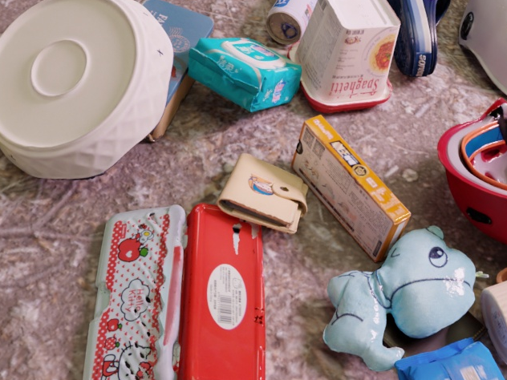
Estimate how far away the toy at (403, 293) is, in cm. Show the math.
Endpoints: (327, 347), (462, 252)
Actual size ≈ 15.8 cm
Apparent size = sqrt((462 - 327)^2 + (347 - 252)^2) = 165 px
Focal length ≈ 740 px
Depth = focal length * actual size / apparent size = 740 * 15.8 / 165 = 70.9 cm
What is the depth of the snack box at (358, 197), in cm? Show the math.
Endpoints: (300, 131), (397, 239)
Actual size ≈ 15.3 cm
Apparent size = sqrt((397 - 300)^2 + (239 - 131)^2) = 145 px
Depth = focal length * actual size / apparent size = 740 * 15.3 / 145 = 78.1 cm
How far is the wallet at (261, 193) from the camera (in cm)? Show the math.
Endpoints: (227, 179), (305, 213)
Actual size ≈ 8.7 cm
Apparent size = sqrt((305 - 227)^2 + (213 - 179)^2) = 85 px
Depth = focal length * actual size / apparent size = 740 * 8.7 / 85 = 75.7 cm
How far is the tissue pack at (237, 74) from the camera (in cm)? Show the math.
Endpoints: (196, 44), (292, 99)
Actual size ≈ 12.5 cm
Apparent size = sqrt((292 - 196)^2 + (99 - 44)^2) = 111 px
Depth = focal length * actual size / apparent size = 740 * 12.5 / 111 = 83.3 cm
